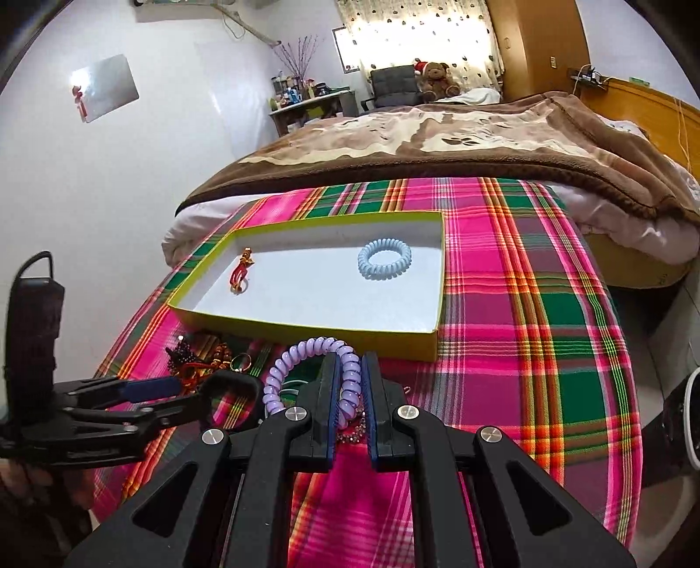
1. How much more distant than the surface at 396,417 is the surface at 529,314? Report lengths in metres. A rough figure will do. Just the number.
0.10
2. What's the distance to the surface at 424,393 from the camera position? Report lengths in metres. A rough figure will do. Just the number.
0.16
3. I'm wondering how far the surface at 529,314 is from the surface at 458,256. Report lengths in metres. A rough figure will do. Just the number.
0.09
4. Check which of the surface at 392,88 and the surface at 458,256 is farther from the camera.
surface at 392,88
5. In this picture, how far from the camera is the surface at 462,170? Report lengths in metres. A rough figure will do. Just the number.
0.46
